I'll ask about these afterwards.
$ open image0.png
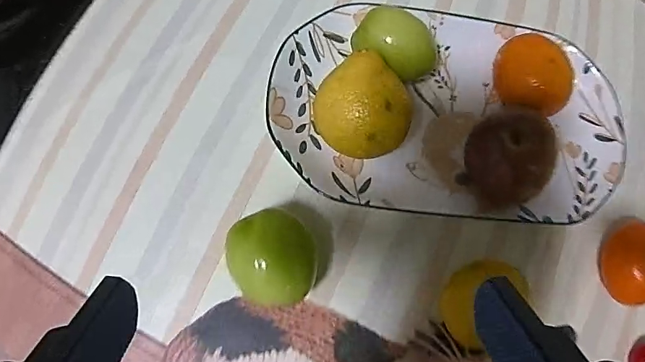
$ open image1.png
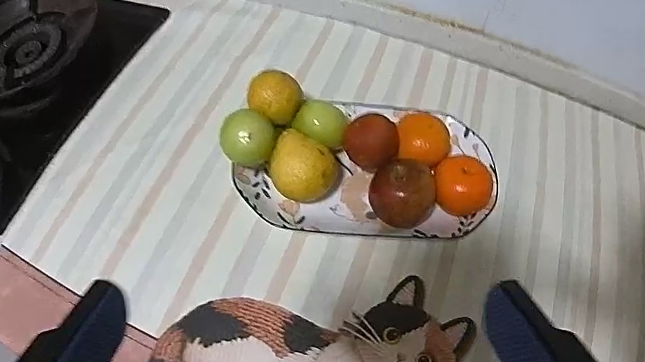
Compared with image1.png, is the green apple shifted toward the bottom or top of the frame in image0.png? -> bottom
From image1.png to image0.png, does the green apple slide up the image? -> no
